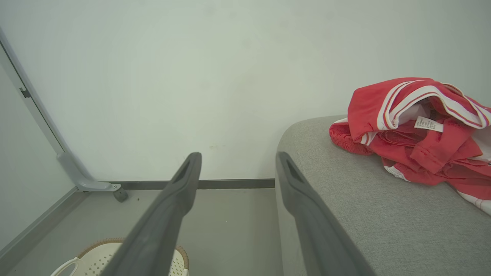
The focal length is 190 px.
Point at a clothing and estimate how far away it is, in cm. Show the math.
Location: (418, 134)
Edge pixels: (406, 180), (446, 84)
Size in the image = √((446 - 406)² + (180 - 84)²) = 104 px
Physical size ≈ 14.1 cm
Depth = focal length × physical size / size in the image = 190 × 14.1 / 104 = 25.8 cm
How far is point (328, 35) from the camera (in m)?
0.484
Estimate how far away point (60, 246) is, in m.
0.635
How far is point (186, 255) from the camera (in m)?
0.431
